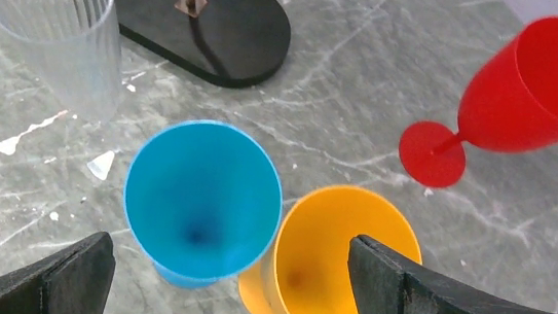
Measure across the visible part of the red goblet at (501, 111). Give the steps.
Actual size ≈ 6.7 cm
Edge pixels: (473, 78), (533, 148)
Apparent size = √((533 - 473)² + (148 - 78)²) = 92 px
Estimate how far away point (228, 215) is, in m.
0.29
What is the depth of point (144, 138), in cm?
38.4
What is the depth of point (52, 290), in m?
0.10
